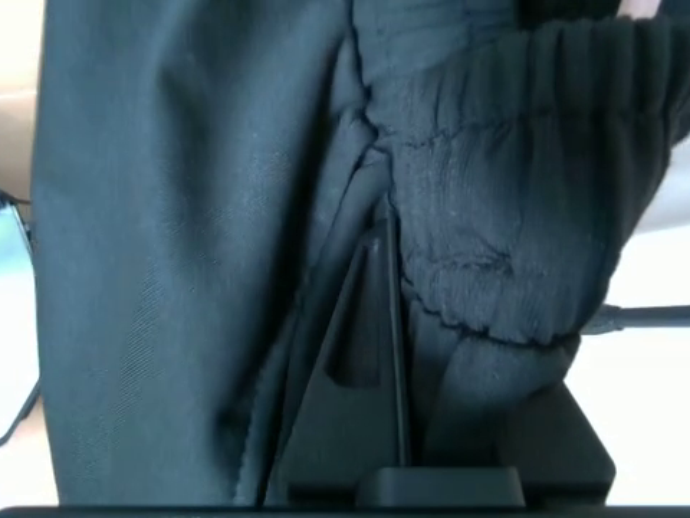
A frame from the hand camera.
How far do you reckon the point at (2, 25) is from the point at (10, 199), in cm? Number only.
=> 47.5
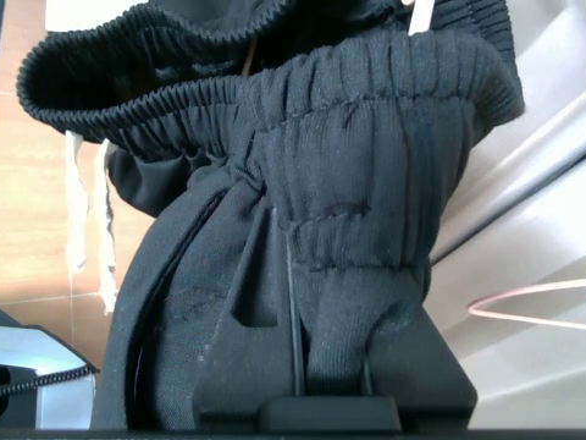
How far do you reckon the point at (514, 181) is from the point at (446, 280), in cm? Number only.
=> 29.6
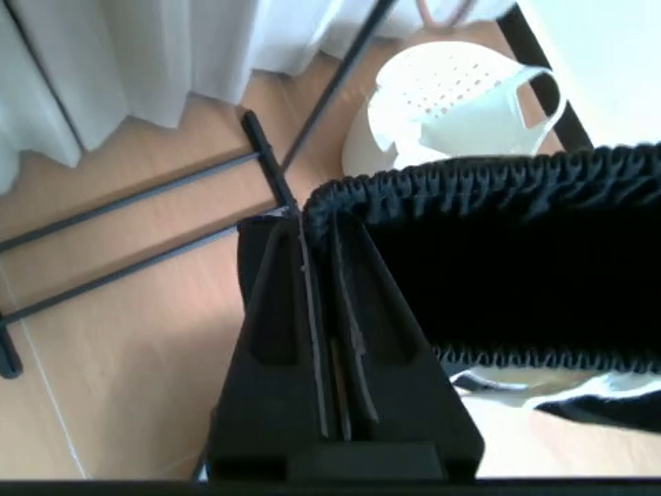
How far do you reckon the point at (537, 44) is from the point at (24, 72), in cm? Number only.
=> 147.1
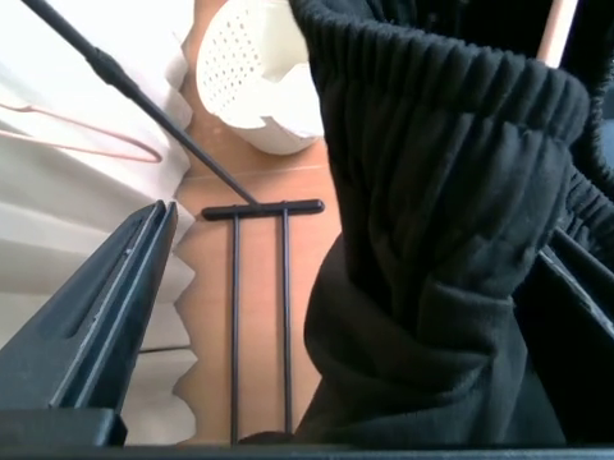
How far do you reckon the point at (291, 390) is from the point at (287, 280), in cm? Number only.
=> 32.2
